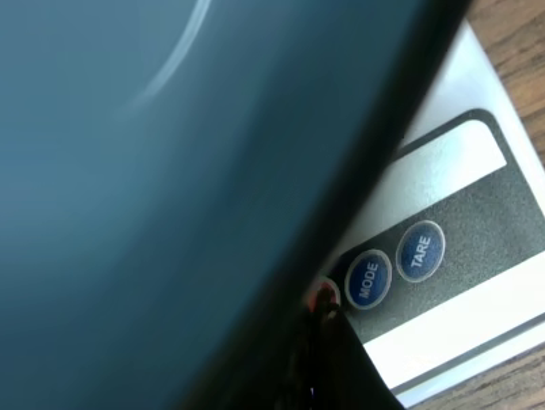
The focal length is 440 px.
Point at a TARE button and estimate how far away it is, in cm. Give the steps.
Pixel: (420, 249)
Endpoints: (400, 272), (441, 231)
Size in pixels = sqrt((441 - 400)^2 + (272 - 231)^2) = 58 px
Physical size: about 1.4 cm
Depth = focal length * physical size / size in pixels = 440 * 1.4 / 58 = 10.6 cm
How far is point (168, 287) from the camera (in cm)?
11.4
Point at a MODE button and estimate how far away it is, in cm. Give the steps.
Pixel: (368, 280)
Endpoints: (346, 280), (391, 280)
Size in pixels = 391 - 346 = 45 px
Physical size: about 1.1 cm
Depth = focal length * physical size / size in pixels = 440 * 1.1 / 45 = 10.8 cm
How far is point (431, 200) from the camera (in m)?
0.103
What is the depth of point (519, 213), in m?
0.103
